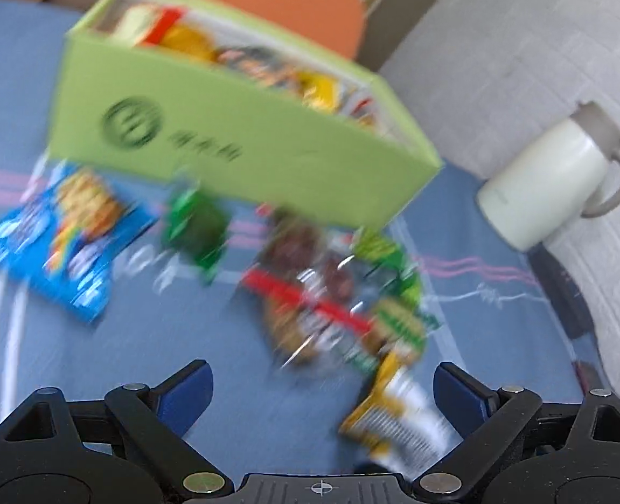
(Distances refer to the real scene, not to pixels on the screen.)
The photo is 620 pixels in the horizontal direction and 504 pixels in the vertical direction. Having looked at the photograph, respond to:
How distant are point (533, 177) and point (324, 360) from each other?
48.0 cm

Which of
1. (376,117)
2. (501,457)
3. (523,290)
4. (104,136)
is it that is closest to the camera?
(501,457)

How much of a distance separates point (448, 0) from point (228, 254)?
1.076 m

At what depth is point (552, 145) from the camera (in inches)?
19.92

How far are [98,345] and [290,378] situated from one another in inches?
4.20

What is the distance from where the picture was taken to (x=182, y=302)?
0.703ft

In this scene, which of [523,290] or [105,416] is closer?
[105,416]

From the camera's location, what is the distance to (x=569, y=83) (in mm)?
611

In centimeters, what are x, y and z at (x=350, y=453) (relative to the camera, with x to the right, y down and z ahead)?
(2.2, 11.3, 20.7)

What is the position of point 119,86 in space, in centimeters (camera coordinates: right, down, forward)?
(-10.9, -9.5, 19.8)

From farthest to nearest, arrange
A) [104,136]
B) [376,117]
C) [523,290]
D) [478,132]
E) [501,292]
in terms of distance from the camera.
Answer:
[478,132] > [523,290] > [501,292] > [376,117] > [104,136]

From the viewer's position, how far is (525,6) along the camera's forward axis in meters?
0.707

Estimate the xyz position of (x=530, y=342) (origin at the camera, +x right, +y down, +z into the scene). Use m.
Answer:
(0.258, 0.104, 0.413)

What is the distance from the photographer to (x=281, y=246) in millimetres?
233

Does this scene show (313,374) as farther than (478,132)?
No

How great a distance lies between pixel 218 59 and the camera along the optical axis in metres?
0.281

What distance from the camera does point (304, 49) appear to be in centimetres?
36.5

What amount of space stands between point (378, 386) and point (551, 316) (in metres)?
0.428

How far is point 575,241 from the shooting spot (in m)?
0.576

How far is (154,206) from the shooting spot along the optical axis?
24.6 cm

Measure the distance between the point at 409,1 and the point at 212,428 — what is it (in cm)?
119.5

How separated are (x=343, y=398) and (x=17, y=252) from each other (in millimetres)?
197
